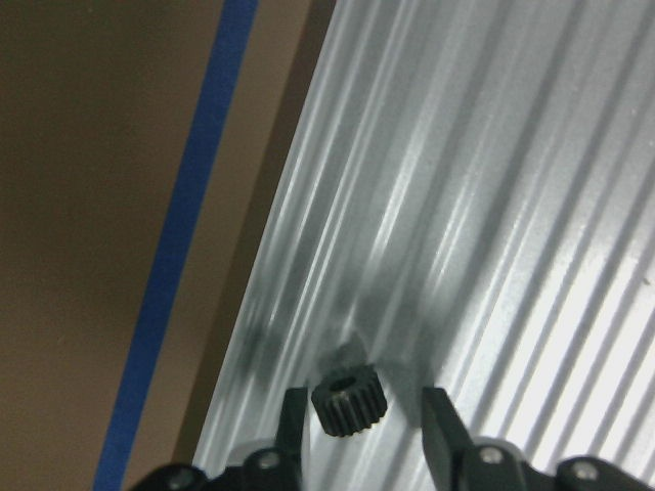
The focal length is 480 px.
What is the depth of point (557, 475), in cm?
10.4
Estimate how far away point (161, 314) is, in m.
0.16
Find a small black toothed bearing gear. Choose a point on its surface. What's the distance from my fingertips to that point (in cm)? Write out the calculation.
Where the fingertips would meet: at (364, 416), depth ≈ 16.0 cm
Small black toothed bearing gear: at (349, 399), depth ≈ 13.9 cm
Ahead = object depth − fingertip depth = 13.9 − 16.0 = -2.1 cm
Right of the fingertips ≈ -0.6 cm
Down from the fingertips ≈ -1.3 cm
Distance = √(ahead² + right² + down²) = √((-2.1)² + (-0.6)² + (-1.3)²) = 2.5 cm
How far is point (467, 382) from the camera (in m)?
0.16
